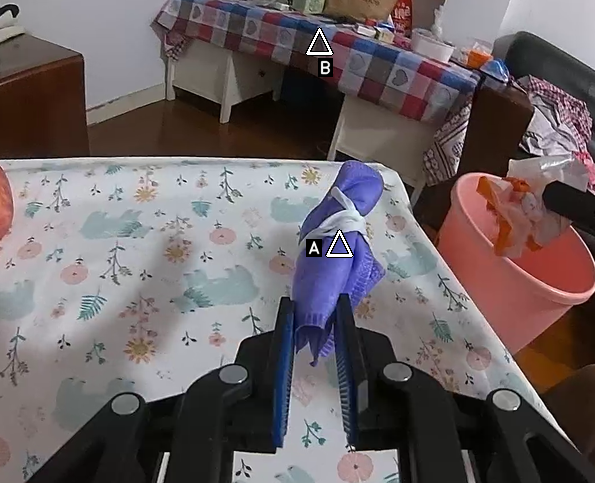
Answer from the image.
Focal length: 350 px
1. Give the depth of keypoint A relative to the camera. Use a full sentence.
Along the camera's viewing axis, keypoint A is 14 cm out.
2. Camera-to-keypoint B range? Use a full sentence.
The range from the camera to keypoint B is 105 cm.
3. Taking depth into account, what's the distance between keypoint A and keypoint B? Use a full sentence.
The straight-line distance between keypoint A and keypoint B is 113 cm.
